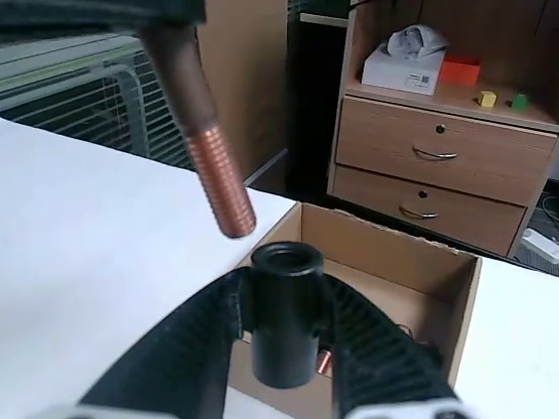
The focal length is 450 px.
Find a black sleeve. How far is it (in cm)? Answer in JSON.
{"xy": [285, 347], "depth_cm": 13.0}
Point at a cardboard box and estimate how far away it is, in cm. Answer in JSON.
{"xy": [382, 247], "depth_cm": 38.0}
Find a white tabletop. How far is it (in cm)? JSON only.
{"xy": [59, 206], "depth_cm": 45.4}
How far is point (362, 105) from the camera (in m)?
1.150
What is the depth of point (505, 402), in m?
0.304
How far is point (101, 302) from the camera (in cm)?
35.1
